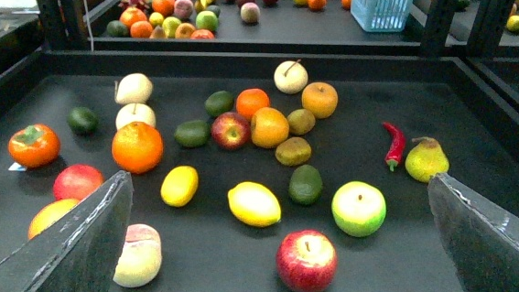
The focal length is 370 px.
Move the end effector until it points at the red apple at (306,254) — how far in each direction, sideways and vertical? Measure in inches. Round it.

Go 3 inches right and 14 inches down.

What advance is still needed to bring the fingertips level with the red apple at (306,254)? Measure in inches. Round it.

Roughly 10 inches ahead of the tips.

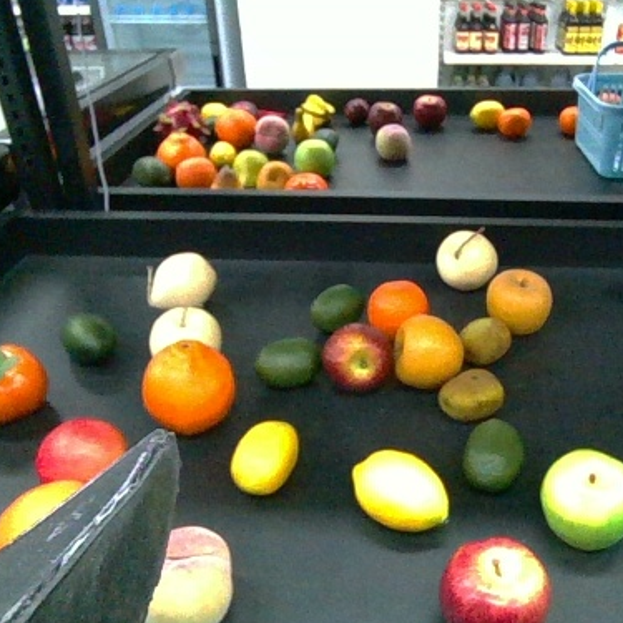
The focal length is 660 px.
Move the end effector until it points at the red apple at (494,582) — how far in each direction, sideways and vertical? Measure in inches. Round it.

Go 3 inches right and 14 inches down.

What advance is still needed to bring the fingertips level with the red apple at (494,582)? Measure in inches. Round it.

Roughly 10 inches ahead of the tips.

